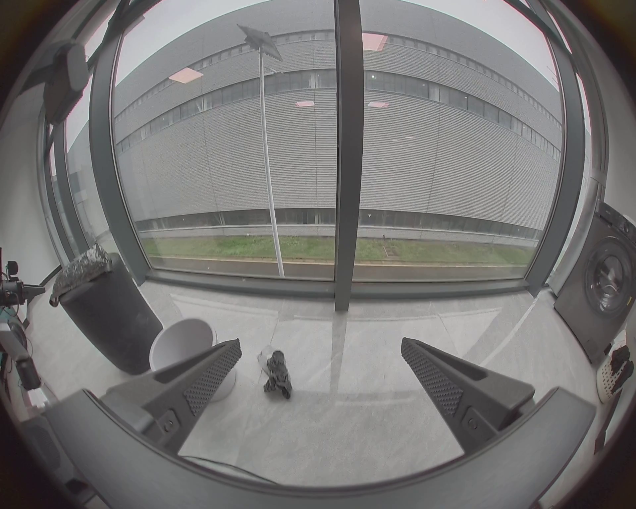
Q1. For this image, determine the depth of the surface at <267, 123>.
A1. From where the picture was taken, the surface at <267, 123> is about 548 millimeters away.

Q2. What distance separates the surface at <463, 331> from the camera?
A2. The camera sees the surface at <463, 331> at a depth of 619 millimeters.

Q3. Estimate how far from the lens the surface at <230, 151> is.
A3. The distance from the camera to the surface at <230, 151> is 605 millimeters.

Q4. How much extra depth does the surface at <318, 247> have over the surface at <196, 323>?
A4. The depth gap between the surface at <196, 323> and the farther surface at <318, 247> is 325 millimeters.

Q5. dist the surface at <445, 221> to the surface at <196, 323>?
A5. The 3D distance between the surface at <445, 221> and the surface at <196, 323> comes to 1109 millimeters.

